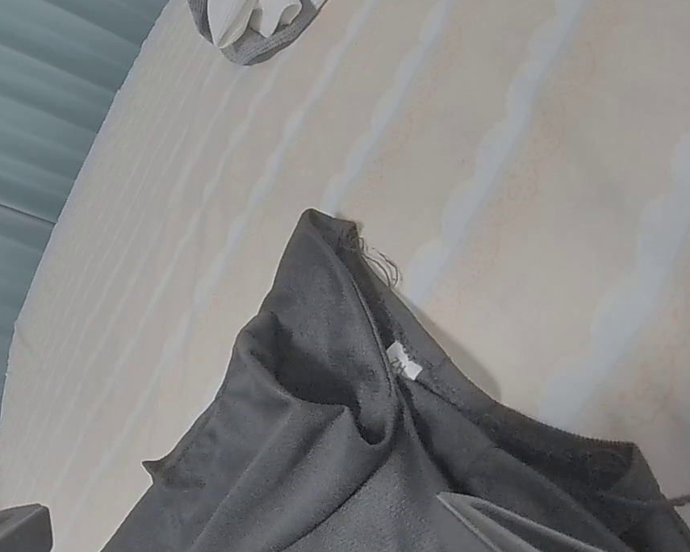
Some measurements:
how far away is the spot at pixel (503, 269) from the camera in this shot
16.2 centimeters
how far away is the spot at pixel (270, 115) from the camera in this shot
32.2 centimeters
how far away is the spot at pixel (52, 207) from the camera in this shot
137.8 centimeters
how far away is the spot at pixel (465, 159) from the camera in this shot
18.9 centimeters
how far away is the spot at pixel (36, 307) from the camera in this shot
93.7 centimeters
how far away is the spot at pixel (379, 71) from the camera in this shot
24.8 centimeters
